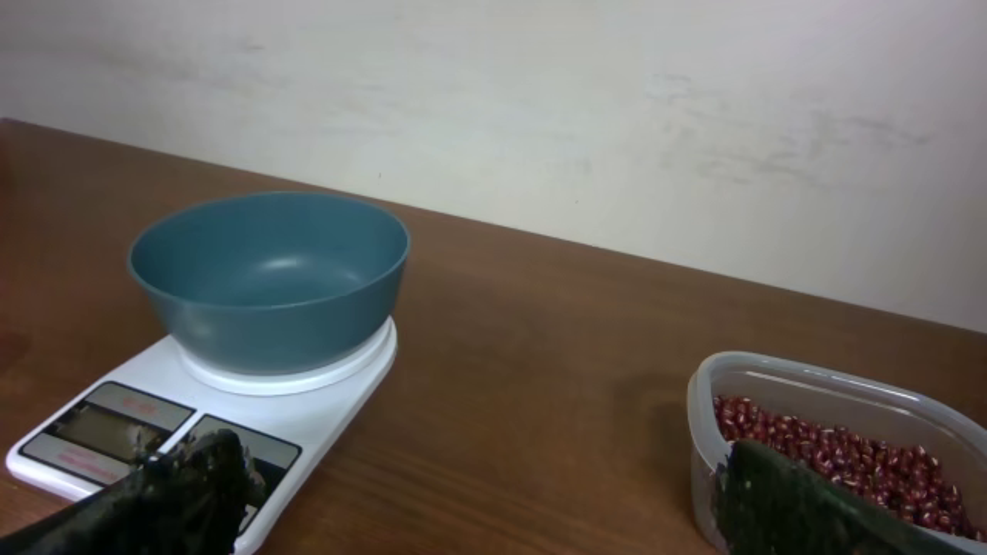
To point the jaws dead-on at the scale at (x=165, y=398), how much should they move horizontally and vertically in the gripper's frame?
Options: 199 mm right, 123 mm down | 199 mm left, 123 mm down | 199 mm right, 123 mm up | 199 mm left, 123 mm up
199 mm left, 123 mm down
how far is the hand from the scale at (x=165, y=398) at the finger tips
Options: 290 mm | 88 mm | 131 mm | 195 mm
290 mm
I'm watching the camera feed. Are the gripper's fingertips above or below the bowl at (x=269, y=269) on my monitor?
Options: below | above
below
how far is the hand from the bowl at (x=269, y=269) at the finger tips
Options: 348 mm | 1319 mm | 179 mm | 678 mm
348 mm
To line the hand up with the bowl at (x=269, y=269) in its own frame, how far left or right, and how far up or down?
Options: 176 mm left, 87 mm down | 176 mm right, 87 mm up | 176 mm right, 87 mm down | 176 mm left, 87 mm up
176 mm left, 87 mm down
